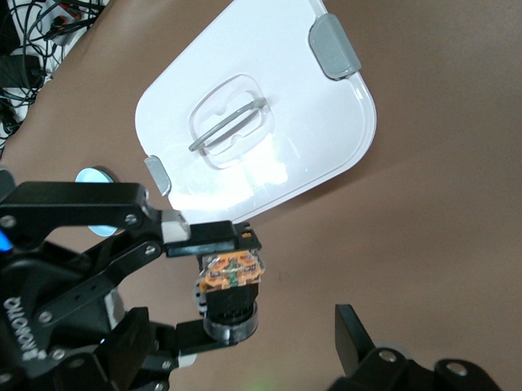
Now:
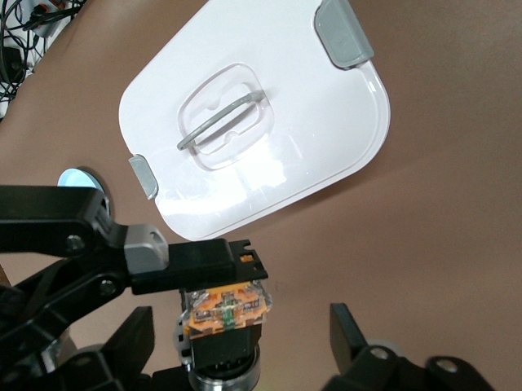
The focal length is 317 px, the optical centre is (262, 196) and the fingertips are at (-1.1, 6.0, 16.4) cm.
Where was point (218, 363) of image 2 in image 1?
[226, 312]
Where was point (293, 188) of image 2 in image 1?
[292, 184]
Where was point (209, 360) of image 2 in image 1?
[219, 309]
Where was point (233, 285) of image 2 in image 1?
[236, 252]
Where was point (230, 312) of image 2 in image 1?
[234, 274]
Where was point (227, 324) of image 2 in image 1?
[232, 282]
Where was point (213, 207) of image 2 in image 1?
[220, 202]
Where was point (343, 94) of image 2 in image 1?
[335, 101]
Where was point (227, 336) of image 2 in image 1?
[233, 291]
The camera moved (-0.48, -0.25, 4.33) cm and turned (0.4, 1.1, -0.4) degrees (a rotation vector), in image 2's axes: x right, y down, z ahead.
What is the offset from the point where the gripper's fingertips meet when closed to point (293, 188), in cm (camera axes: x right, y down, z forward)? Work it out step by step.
Same point in image 1: (292, 184)
Lens distortion: small
Corrected for the turn = (292, 184) rotated by (-0.4, -1.1, 0.4) degrees = (286, 186)
Disparity in x = 286 - 293 = -7 px, too small to triangulate
Depth by eye ~ 34.6 cm
Right of the camera = (x - centre x) * depth / focal length = (293 - 262) * 34.6 / 317 = 3.4 cm
Down from the camera = (y - centre y) * depth / focal length = (188 - 196) * 34.6 / 317 = -0.9 cm
From the fingertips = (right, down, depth) - fingertips = (3.4, -0.9, 34.6) - (-1.1, 6.0, 16.4) = (4.5, -6.9, 18.2) cm
Is that point where the fingertips would close? no
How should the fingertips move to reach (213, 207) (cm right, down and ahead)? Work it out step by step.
Same point in image 1: (220, 202)
Lens distortion: small
Corrected for the turn = (220, 202) rotated by (-0.4, -1.1, 0.4) degrees = (214, 204)
Disparity in y = 204 - 207 = -3 px, too small to triangulate
Depth by eye ~ 40.2 cm
Right of the camera = (x - centre x) * depth / focal length = (213 - 262) * 40.2 / 317 = -6.2 cm
Down from the camera = (y - centre y) * depth / focal length = (207 - 196) * 40.2 / 317 = 1.4 cm
From the fingertips = (right, down, depth) - fingertips = (-6.2, 1.4, 40.2) - (-1.1, 6.0, 16.4) = (-5.1, -4.6, 23.8) cm
Is that point where the fingertips would close? no
